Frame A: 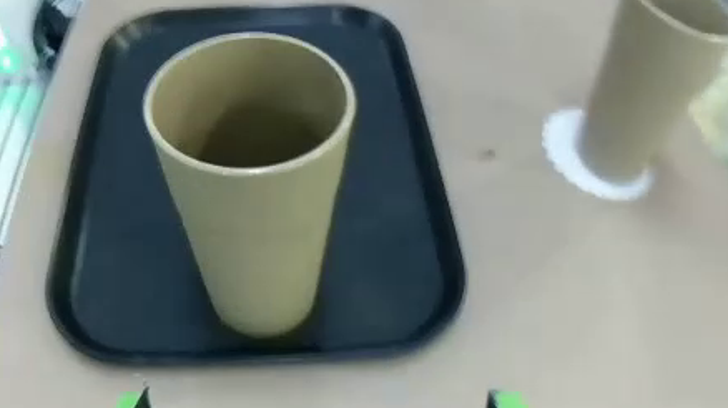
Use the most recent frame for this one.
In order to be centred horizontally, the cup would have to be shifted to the right.
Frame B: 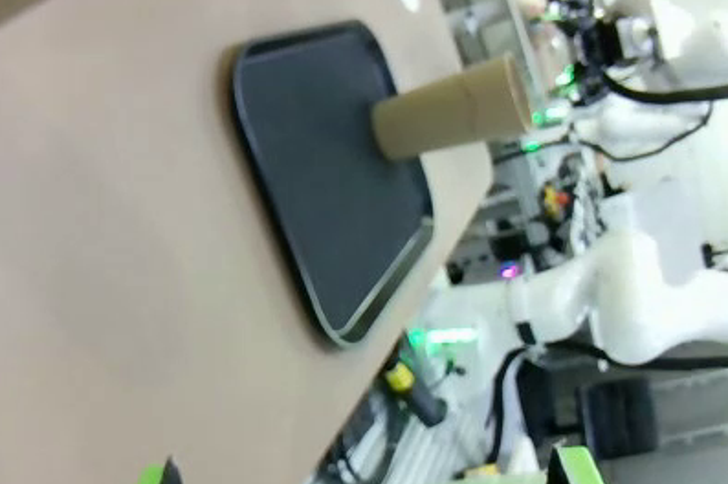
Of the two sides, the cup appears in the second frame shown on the right.
